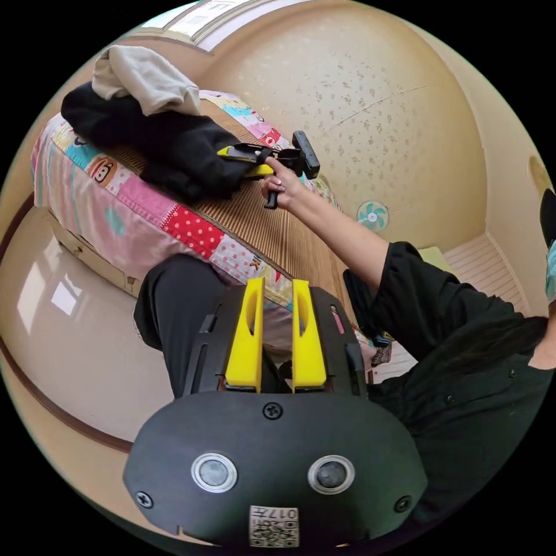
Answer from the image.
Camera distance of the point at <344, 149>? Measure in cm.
141.6 cm
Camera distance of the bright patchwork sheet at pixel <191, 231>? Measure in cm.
32.1 cm
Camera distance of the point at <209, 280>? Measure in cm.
34.1 cm
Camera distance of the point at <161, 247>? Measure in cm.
32.5 cm
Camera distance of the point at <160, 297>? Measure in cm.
27.7 cm
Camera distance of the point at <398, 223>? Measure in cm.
202.8 cm
